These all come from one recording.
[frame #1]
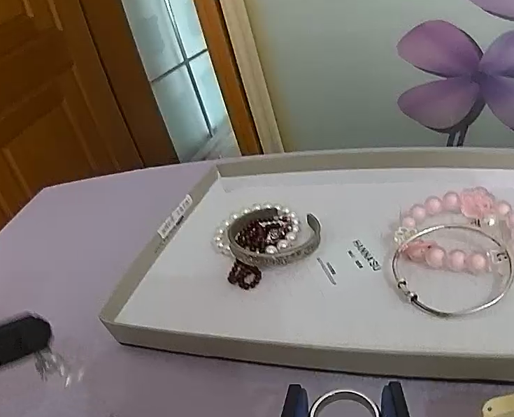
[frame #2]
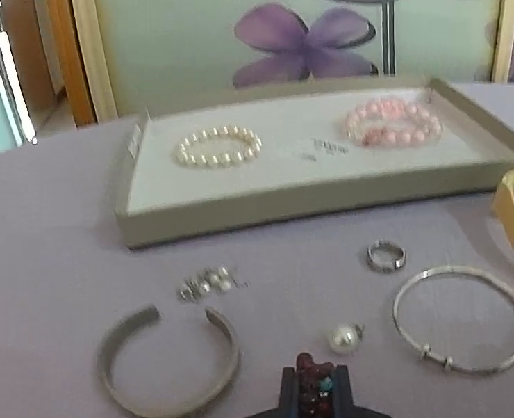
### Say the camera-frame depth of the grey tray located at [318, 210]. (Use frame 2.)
261 mm

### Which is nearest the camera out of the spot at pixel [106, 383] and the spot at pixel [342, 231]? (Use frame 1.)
the spot at pixel [106, 383]

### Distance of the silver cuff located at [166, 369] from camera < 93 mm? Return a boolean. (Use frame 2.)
false

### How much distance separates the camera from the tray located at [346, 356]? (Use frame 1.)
191 mm

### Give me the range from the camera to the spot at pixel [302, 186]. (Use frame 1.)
364 mm

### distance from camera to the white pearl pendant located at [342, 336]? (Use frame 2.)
178 mm

